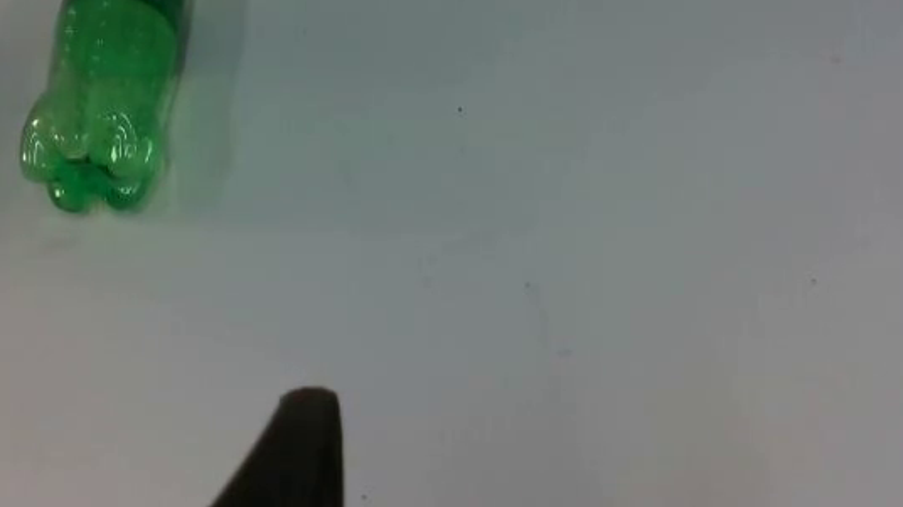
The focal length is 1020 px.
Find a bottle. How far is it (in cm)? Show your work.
Position in the image: (93, 138)
Edge pixels: (57, 19), (178, 54)
Size in the image = sqrt((178 - 57)^2 + (54 - 19)^2) = 126 px
Real size: about 6.0 cm
Depth = focal length * real size / size in the image = 1020 * 6.0 / 126 = 48.6 cm
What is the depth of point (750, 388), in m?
0.42
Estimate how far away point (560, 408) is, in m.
0.42
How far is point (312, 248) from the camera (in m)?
0.48
